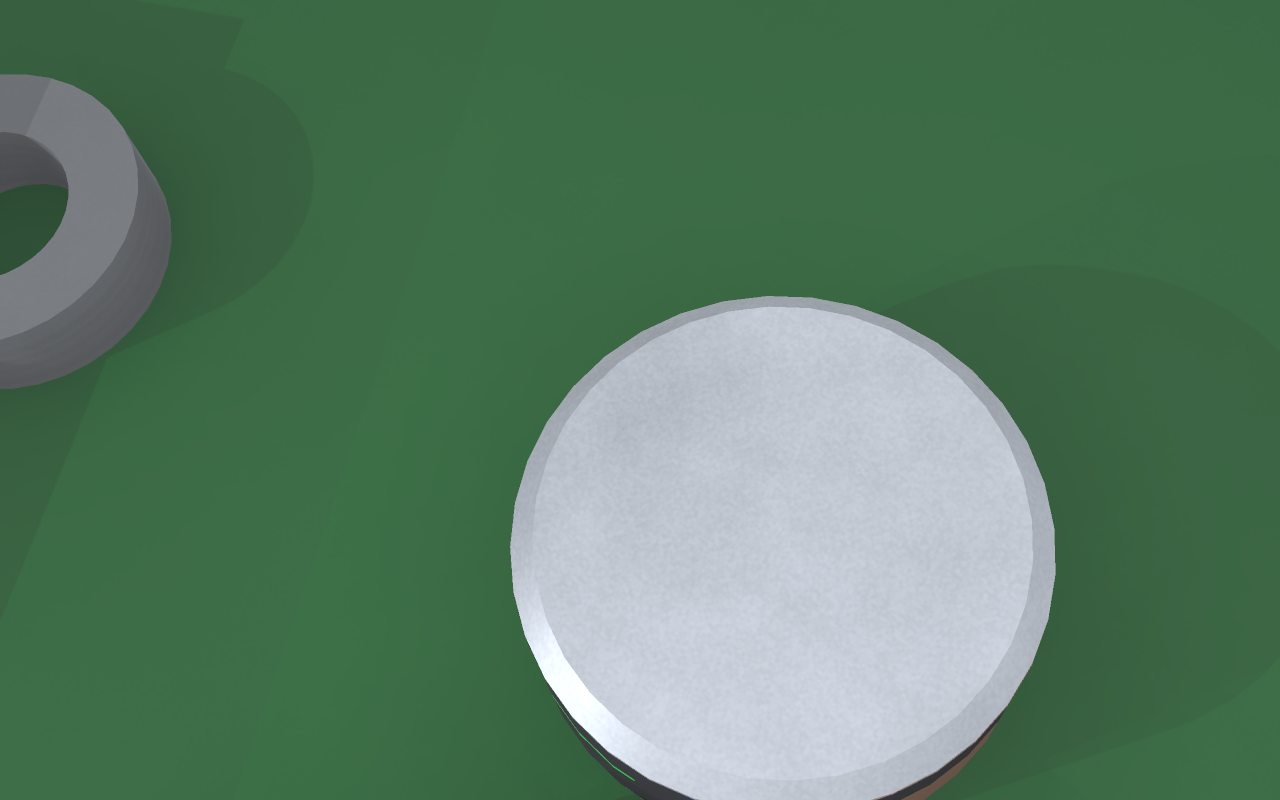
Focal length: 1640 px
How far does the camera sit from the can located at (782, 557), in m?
Around 0.251 m.
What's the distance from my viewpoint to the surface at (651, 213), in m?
Around 0.317 m.
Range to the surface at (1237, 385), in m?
Around 0.295 m.
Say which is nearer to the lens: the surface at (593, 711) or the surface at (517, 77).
The surface at (593, 711).
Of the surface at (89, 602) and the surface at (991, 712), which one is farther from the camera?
The surface at (89, 602).
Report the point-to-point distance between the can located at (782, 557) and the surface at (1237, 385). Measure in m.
Around 0.100 m.
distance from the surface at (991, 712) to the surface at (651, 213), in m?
Around 0.122 m.
